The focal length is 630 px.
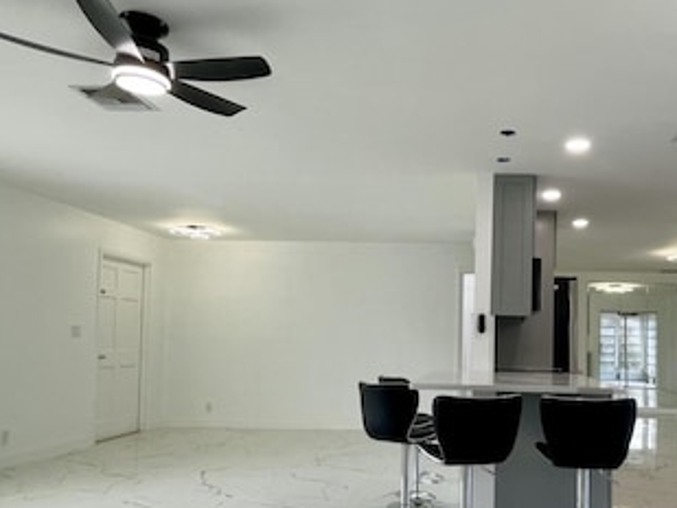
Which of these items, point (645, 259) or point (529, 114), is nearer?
point (529, 114)

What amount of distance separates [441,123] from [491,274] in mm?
1341

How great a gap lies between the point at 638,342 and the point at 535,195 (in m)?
8.51

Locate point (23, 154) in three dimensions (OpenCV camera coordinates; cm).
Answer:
(-222, -68, 535)

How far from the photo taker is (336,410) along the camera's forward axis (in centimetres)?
835

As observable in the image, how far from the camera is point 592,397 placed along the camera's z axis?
9.99 ft

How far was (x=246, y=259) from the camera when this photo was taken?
8.91m

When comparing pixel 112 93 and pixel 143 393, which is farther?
pixel 143 393

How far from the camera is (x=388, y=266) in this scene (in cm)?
852

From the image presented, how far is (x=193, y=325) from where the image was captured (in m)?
8.96

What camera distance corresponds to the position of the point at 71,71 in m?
3.66

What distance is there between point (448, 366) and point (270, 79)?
556cm

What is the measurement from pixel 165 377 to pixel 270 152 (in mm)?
5090

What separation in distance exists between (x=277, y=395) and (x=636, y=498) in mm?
5187

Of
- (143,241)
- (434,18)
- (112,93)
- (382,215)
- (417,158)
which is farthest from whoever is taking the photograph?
(143,241)

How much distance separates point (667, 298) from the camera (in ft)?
37.0

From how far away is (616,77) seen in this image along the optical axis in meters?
3.04

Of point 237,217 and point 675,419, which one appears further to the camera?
point 675,419

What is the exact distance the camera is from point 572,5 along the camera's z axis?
2.49 meters

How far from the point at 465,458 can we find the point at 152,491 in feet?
10.3

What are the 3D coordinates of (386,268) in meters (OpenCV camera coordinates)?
(0.70, 0.21, 8.52)

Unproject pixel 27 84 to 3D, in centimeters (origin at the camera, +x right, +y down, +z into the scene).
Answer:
(-158, -87, 391)

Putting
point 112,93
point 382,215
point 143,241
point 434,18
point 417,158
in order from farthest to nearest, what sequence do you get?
1. point 143,241
2. point 382,215
3. point 417,158
4. point 112,93
5. point 434,18
